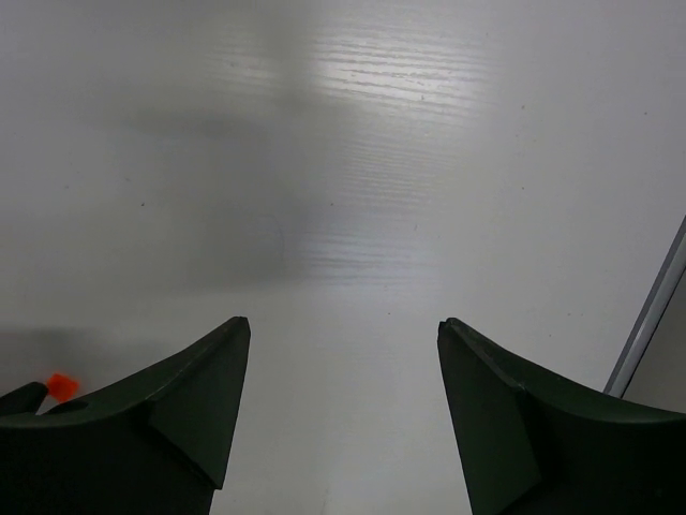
(1) does pixel (71,262) exceed 100 millimetres in distance from the camera
Answer yes or no.
Solution: yes
(2) Which is closer: pixel (176,408), pixel (277,127)?
Solution: pixel (176,408)
(3) Pixel (647,48) further away than pixel (251,394)? Answer yes or no.
Solution: no
(4) Please determine how far apart pixel (277,127) and pixel (251,394) are. I need it in mm.
Solution: 179
(5) Given 500 millimetres, is pixel (652,148) nearer the camera than that? Answer yes or no.
Solution: yes
(6) please estimate depth for pixel (486,115)
I need it in mm.
Solution: 225
